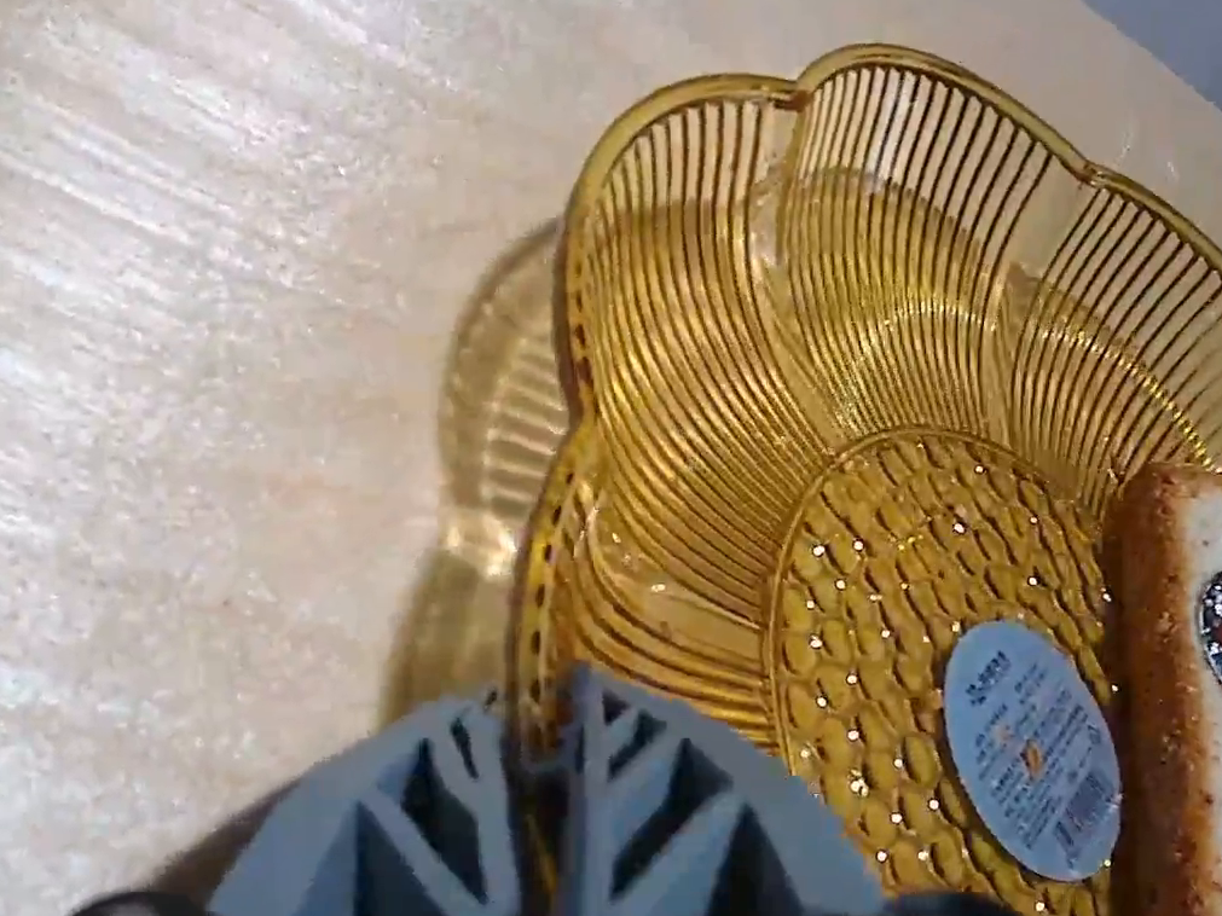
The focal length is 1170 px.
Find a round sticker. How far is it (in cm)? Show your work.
Location: (1030, 740)
Endpoints: (971, 628), (1094, 873)
Apparent size = sqrt((1094 - 971)^2 + (873 - 628)^2) = 274 px
True size ≈ 3.8 cm
Distance from the camera = focal length * true size / apparent size = 1170 * 3.8 / 274 = 16.2 cm
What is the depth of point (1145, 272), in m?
0.210
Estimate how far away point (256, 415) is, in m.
0.139
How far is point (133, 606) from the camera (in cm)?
12.0
